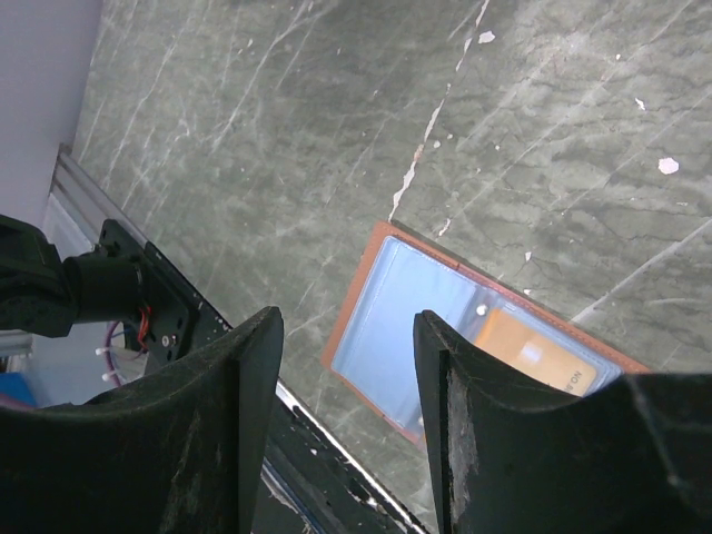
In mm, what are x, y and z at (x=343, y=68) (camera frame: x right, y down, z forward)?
(-14, -131, 291)

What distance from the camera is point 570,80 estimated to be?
8.09 inches

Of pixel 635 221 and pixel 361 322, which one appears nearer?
pixel 635 221

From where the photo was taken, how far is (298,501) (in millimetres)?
304

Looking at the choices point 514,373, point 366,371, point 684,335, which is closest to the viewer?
point 514,373

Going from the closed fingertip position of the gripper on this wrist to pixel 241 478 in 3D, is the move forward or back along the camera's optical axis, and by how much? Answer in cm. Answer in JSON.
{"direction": "back", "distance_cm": 5.1}

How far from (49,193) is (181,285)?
0.369 meters

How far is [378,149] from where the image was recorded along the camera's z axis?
27.2 centimetres

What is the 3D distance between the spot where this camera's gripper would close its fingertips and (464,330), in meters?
0.096

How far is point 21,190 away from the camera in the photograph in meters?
0.588

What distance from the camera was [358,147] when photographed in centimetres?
28.2

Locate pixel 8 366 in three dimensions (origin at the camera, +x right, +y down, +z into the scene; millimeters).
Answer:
(-590, 170, 716)

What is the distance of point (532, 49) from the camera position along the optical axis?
21.6 centimetres

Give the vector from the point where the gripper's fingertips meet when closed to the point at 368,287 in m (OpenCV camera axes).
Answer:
(0.006, -0.003, 0.115)

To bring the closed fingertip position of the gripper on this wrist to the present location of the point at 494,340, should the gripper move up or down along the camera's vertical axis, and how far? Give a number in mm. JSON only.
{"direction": "down", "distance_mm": 21}

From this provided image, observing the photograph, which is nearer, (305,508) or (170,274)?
(305,508)

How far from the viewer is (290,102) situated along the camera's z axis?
321 mm

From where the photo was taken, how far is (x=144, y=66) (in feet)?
1.507

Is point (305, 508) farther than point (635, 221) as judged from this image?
Yes

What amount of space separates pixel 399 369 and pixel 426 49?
0.185 metres

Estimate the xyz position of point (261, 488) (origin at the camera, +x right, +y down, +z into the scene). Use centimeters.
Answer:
(-7.6, 16.7, 32.3)

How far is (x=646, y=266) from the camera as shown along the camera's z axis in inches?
7.31

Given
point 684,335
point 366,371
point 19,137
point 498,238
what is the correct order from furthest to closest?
point 19,137
point 366,371
point 498,238
point 684,335

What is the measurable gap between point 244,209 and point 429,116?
0.173 m

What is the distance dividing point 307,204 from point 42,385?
56.8cm

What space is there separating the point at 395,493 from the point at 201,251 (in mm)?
254

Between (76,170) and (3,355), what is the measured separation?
1.120 feet
